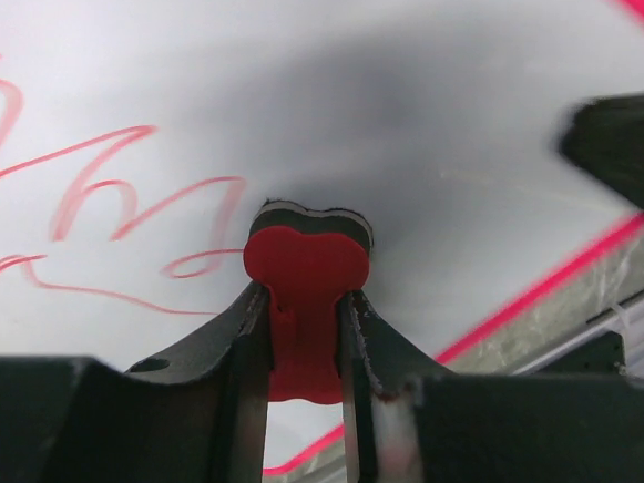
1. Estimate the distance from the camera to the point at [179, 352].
8.3 centimeters
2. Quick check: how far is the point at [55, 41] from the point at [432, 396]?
12.0 centimeters
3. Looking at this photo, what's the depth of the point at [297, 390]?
13.2 centimeters
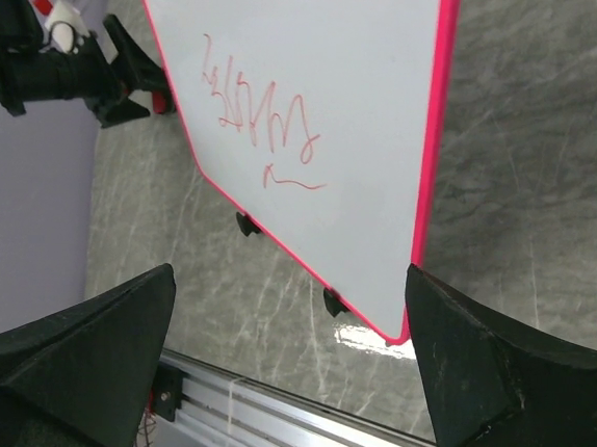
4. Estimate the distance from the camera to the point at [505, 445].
7.4 centimeters
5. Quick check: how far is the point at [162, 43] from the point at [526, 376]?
43.7 centimeters
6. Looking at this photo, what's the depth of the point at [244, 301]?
48.7 centimeters
